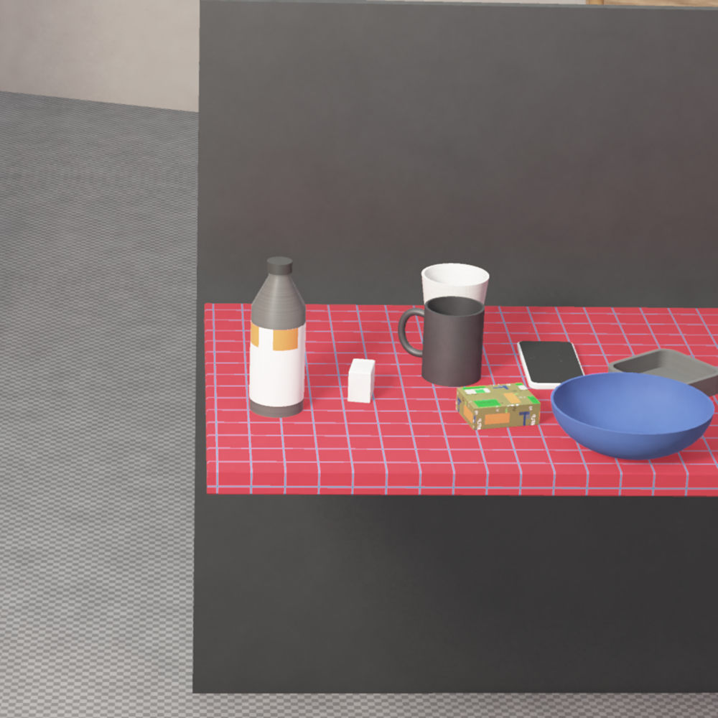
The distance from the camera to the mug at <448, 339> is 10 ft.
